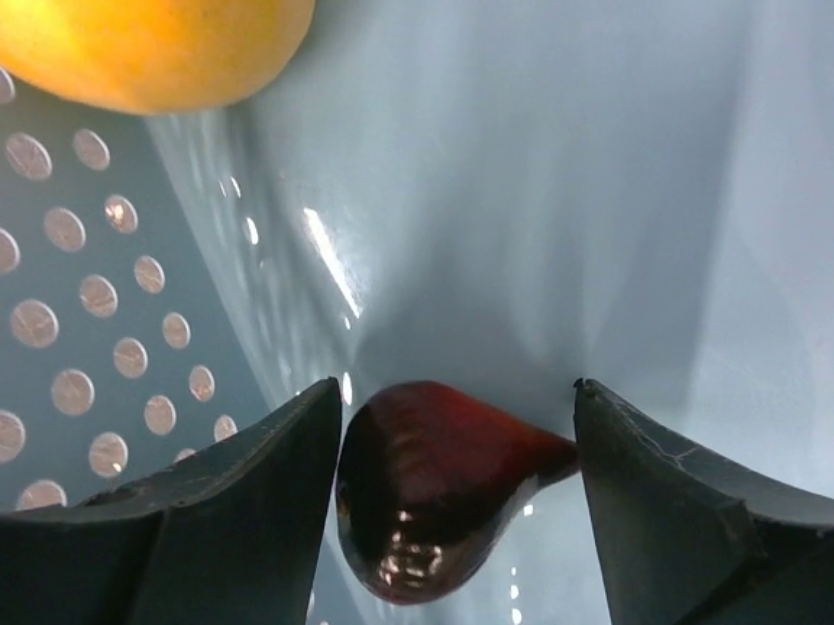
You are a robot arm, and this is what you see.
Suppose a laser rangefinder on the camera measures both. Which reflection returns later, the red fruit at x=439, y=466 or the yellow fruit at x=123, y=42?
(1) the yellow fruit
(2) the red fruit
(2) the red fruit
Would an on-camera flash light the red fruit at x=439, y=466 less strongly than the yellow fruit at x=123, y=42?
(1) no
(2) yes
(2) yes
Cropping away the half of the image without the yellow fruit at x=123, y=42, which half would be kept, left or right?
(1) right
(2) left
(2) left
After rotating the photo 90 degrees counterclockwise, is the red fruit at x=439, y=466 lower or higher than the yellow fruit at x=123, y=42?
(1) lower
(2) higher
(2) higher
